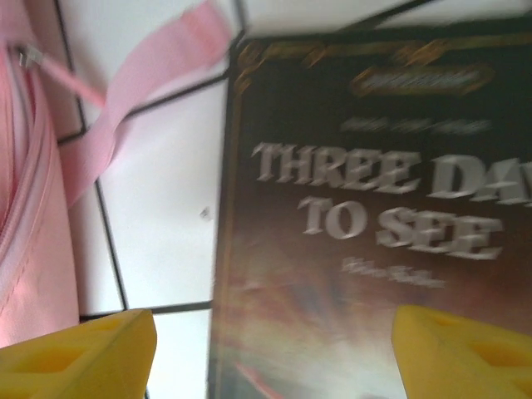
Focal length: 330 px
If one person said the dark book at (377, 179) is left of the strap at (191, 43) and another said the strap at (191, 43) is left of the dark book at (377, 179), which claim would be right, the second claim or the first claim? The second claim
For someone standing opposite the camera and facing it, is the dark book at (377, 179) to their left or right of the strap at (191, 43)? Left
